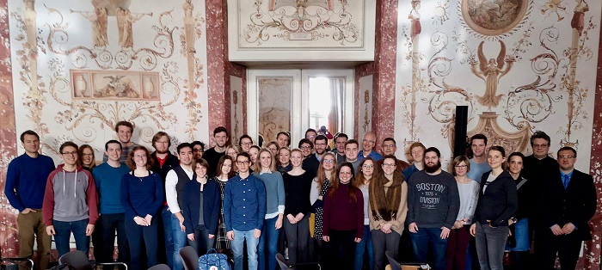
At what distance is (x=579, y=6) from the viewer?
14.3 ft

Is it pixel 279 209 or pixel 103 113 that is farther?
pixel 103 113

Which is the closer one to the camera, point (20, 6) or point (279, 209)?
point (279, 209)

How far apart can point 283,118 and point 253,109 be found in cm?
55

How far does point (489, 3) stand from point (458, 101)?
140cm

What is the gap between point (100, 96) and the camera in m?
4.61

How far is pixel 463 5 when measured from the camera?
452 cm

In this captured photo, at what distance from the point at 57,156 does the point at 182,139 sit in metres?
1.79

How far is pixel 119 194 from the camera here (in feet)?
12.2

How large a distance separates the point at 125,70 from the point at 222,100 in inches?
55.8

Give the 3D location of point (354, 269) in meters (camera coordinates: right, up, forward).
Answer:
(0.61, -1.54, 3.66)

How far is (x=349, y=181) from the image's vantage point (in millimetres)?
3471

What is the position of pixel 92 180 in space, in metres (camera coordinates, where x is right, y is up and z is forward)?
(-2.40, -0.52, 3.69)

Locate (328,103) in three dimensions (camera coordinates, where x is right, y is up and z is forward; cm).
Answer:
(49, 56, 566)

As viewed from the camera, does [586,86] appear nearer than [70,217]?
No

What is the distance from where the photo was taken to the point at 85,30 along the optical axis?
178 inches

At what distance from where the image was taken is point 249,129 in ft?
18.6

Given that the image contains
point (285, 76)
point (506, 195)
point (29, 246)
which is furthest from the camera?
point (285, 76)

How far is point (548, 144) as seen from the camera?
399 centimetres

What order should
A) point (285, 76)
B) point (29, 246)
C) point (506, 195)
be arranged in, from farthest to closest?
point (285, 76) → point (29, 246) → point (506, 195)

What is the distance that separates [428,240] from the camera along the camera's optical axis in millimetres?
3617

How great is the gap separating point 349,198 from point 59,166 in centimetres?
330

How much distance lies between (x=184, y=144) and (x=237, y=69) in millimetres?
1980
